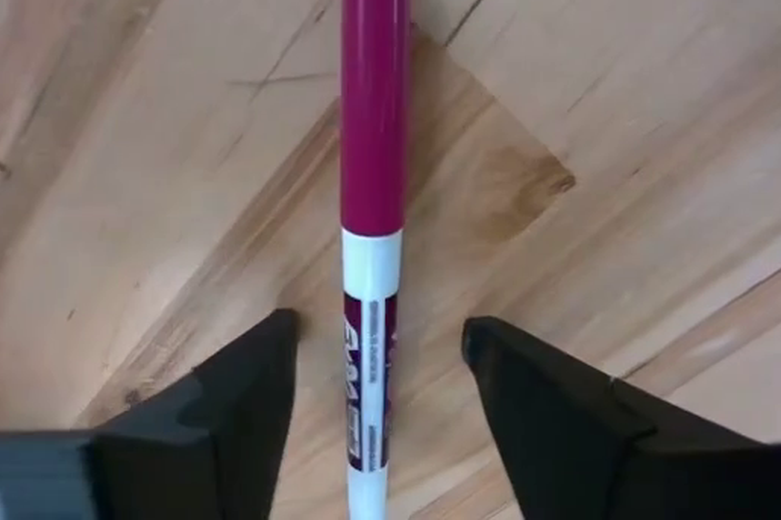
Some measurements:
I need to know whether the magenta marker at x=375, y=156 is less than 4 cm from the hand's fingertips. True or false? False
